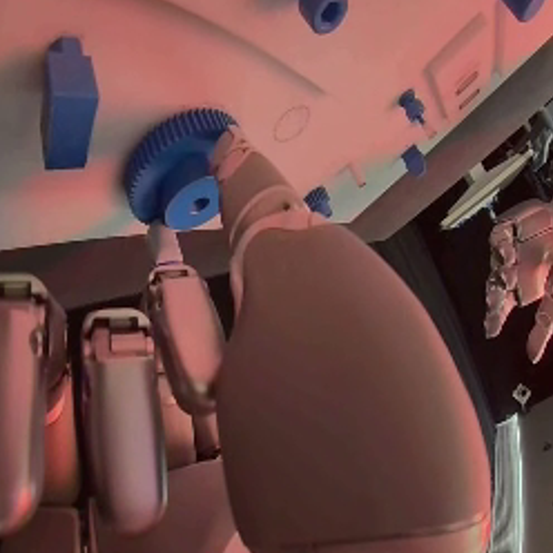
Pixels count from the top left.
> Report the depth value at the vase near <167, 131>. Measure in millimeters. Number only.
can't see any vase
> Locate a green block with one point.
green block not visible
> Point to a gear.
<177, 170>
> Any blue block in view?
yes
